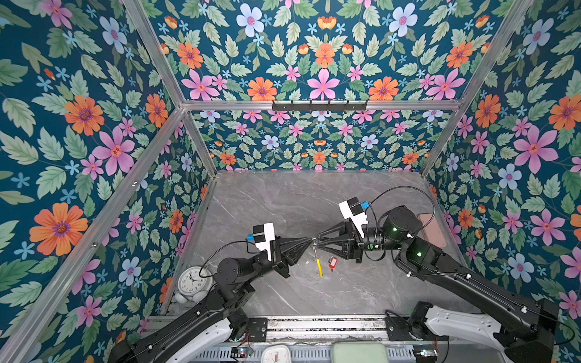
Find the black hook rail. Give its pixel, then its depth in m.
(310, 106), 0.934 m
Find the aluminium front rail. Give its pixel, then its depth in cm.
(342, 328), 76.8 cm
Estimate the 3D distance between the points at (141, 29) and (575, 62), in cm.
125.7
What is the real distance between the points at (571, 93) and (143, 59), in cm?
127.6
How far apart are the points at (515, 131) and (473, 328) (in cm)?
62.9
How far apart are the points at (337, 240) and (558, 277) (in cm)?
65.0
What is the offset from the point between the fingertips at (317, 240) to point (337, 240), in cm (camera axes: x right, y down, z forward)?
4.5, -0.7, -3.1
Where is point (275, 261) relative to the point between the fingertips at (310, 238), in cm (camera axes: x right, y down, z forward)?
-8.1, 4.5, -4.0
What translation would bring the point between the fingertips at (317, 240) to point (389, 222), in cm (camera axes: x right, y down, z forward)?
15.3, -5.4, -6.7
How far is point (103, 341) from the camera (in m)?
0.615
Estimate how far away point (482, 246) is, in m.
0.875
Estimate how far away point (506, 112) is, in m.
0.762
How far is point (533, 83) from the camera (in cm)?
67.3
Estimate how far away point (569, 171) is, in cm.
57.9
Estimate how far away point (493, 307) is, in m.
0.431
